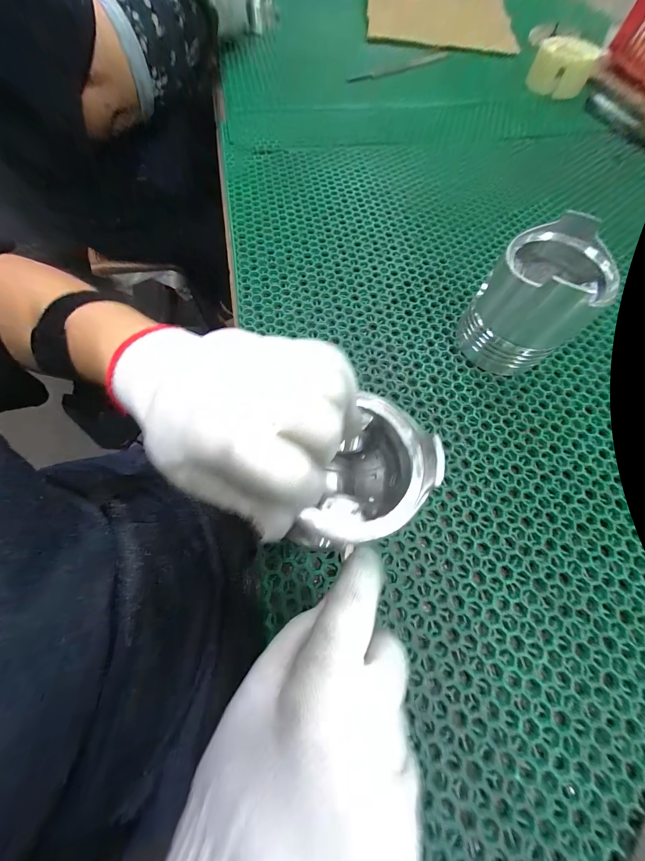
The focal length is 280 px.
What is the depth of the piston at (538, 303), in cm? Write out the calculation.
Edges: (459, 350), (599, 222)
Physical size ≈ 16.6 cm
Size in pixels = √((599 - 459)² + (350 - 222)²) = 190 px
Depth = focal length × physical size / size in pixels = 280 × 16.6 / 190 = 24.5 cm
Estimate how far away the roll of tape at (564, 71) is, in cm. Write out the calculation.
Edges: (577, 36), (552, 99)
Physical size ≈ 11.9 cm
Size in pixels = √((577 - 552)² + (99 - 36)²) = 68 px
Depth = focal length × physical size / size in pixels = 280 × 11.9 / 68 = 49.0 cm
